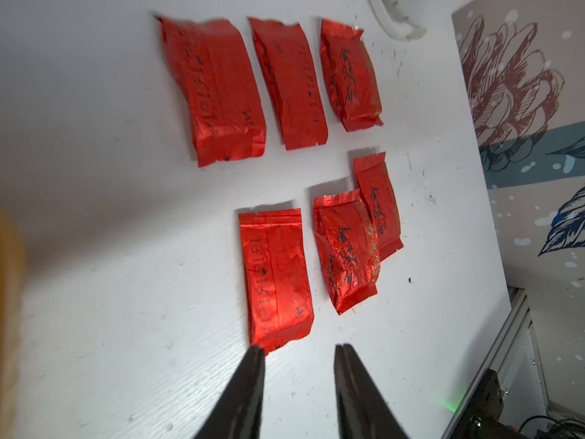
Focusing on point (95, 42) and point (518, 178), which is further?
point (518, 178)

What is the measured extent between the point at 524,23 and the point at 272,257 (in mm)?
557

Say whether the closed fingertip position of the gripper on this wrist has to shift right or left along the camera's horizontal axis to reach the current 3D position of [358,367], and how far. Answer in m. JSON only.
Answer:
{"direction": "right", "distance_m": 0.017}

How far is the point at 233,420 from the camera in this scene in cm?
6.3

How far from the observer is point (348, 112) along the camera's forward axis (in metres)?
0.239

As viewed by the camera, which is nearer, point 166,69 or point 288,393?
point 166,69

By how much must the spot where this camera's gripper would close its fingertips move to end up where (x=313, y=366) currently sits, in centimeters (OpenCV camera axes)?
(1.6, 7.6, 12.9)

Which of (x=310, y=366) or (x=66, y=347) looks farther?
(x=310, y=366)

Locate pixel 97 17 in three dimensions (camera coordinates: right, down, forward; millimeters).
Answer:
(-120, -116, 154)

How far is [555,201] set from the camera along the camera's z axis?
431mm

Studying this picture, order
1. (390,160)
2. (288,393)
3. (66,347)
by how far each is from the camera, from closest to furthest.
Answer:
(66,347)
(288,393)
(390,160)

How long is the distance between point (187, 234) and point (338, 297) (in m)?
0.134

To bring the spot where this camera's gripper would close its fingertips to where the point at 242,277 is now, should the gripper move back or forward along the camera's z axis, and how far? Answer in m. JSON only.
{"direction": "forward", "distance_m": 0.099}

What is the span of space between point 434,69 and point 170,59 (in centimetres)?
37.8

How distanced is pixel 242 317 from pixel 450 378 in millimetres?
336

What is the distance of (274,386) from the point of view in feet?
0.672

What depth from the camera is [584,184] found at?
0.396 m

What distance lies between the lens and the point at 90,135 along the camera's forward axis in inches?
5.91

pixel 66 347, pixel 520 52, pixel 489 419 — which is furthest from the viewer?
pixel 520 52

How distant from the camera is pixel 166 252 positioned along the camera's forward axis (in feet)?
0.553

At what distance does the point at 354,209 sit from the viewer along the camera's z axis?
23.3cm

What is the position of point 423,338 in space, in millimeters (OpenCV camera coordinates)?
(172, 145, 317)

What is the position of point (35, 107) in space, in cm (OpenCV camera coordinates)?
(-14.0, -5.7, 13.9)

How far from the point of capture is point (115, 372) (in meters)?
0.152

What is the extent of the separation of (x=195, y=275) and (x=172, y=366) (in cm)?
5.6

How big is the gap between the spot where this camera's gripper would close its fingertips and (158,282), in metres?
0.115

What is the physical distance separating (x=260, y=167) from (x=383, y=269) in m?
0.179
